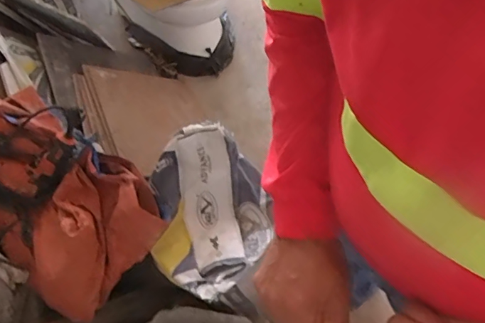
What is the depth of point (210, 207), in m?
0.99
